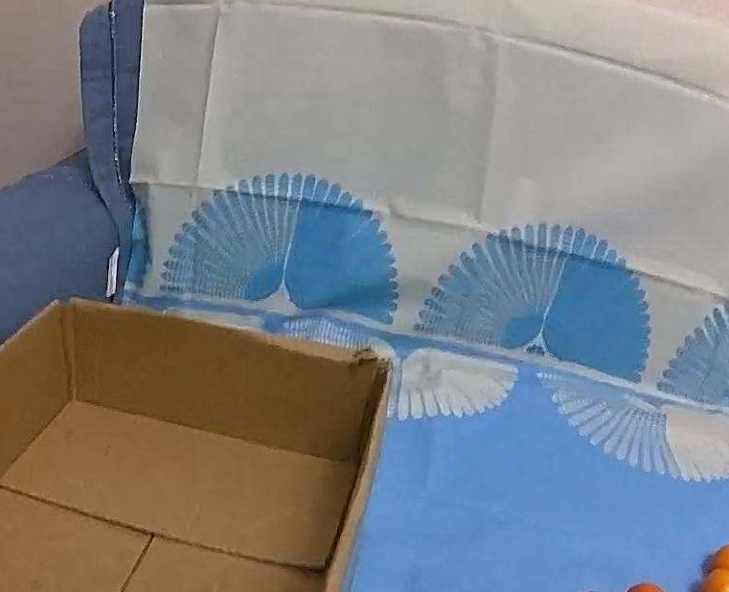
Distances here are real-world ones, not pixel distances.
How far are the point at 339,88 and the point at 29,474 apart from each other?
503 mm

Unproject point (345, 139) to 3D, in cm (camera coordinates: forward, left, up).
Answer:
(76.8, 1.6, 17.0)

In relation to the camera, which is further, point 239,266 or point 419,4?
point 239,266

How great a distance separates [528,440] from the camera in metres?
0.679

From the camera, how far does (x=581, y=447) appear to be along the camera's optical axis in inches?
26.67

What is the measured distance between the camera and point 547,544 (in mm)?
554

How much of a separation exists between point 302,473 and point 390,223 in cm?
32.4

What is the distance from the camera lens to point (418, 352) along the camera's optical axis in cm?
78.5

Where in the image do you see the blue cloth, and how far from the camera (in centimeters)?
(555, 525), 57.3 centimeters

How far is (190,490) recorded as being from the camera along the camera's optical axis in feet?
1.694

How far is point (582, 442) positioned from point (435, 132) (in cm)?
34.9

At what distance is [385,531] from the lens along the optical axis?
0.548m

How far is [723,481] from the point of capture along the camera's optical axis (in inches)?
25.79

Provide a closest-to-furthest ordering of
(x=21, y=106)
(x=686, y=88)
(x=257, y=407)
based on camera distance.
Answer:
(x=257, y=407) < (x=686, y=88) < (x=21, y=106)

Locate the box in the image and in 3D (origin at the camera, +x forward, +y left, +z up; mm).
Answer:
(124, 506), at (489, 175, -153)

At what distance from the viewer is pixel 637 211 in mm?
750

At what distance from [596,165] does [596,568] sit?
41.8 centimetres

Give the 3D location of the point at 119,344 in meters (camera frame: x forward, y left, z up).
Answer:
(0.570, 0.202, -0.037)

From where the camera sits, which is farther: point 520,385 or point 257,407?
point 520,385
